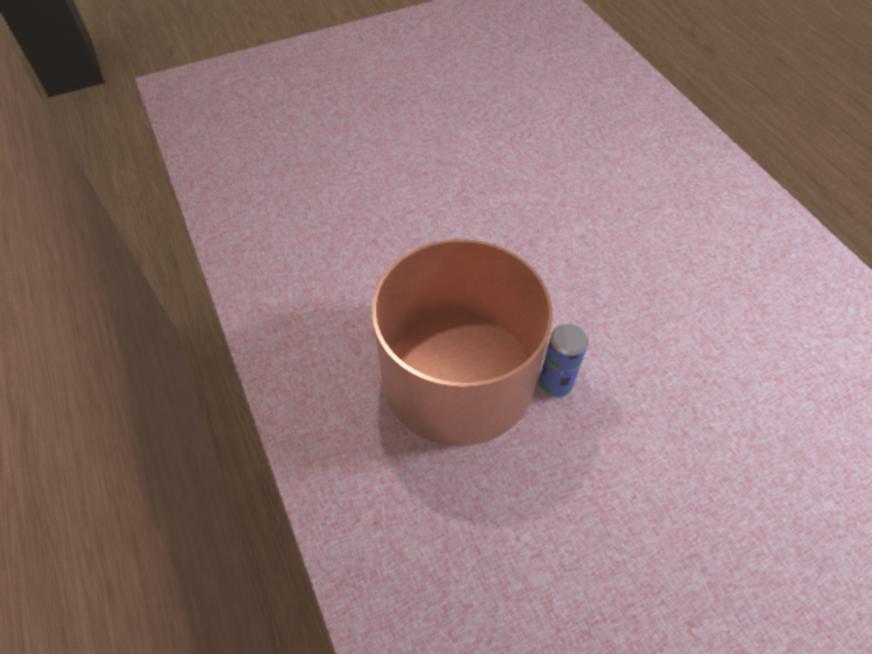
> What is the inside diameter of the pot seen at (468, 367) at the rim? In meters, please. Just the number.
0.233
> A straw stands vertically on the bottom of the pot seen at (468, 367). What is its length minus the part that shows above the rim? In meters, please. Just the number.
0.181
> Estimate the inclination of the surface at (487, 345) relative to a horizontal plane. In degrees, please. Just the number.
0
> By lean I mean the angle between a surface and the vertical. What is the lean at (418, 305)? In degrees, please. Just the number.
0
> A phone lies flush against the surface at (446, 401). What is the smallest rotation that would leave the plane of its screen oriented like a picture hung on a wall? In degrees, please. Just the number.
0
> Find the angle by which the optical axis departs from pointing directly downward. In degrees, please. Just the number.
34
